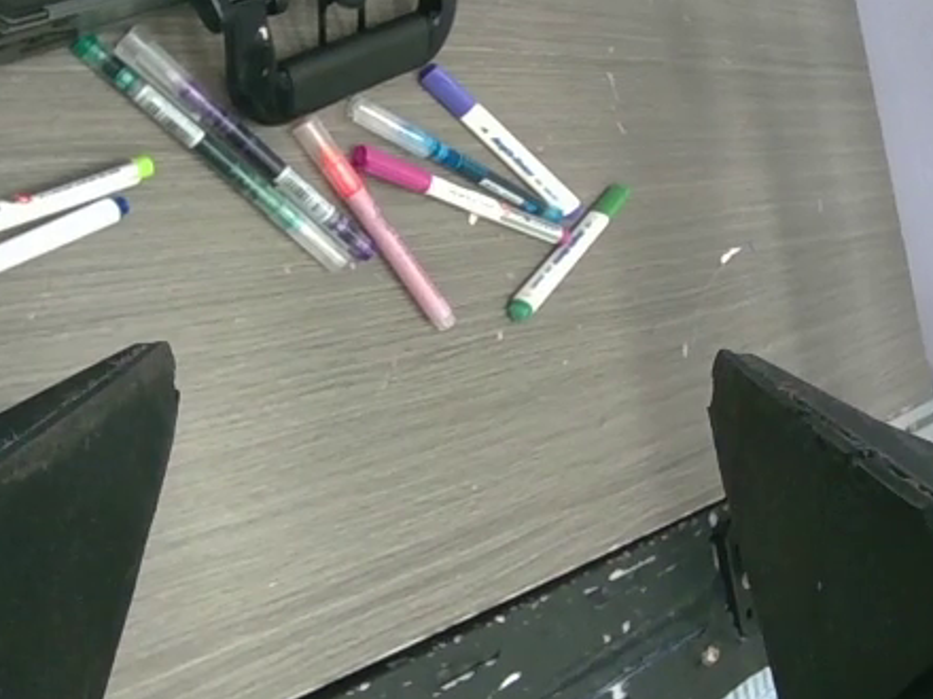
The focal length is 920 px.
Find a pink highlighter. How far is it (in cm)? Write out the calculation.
Pixel: (346, 183)
Edge pixels: (304, 124), (451, 326)
Size in the image = sqrt((451 - 304)^2 + (326 - 124)^2) = 250 px
Actual size: about 11.8 cm
Distance from the camera = focal length * actual size / size in the image = 920 * 11.8 / 250 = 43.4 cm
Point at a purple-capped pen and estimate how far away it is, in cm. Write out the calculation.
Pixel: (160, 68)
Edge pixels: (124, 36), (367, 260)
Size in the image = sqrt((367 - 124)^2 + (260 - 36)^2) = 330 px
Actual size: about 13.9 cm
Distance from the camera = focal length * actual size / size in the image = 920 * 13.9 / 330 = 38.8 cm
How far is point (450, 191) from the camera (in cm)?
45.4
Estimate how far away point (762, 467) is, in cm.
12.3
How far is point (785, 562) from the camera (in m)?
0.11
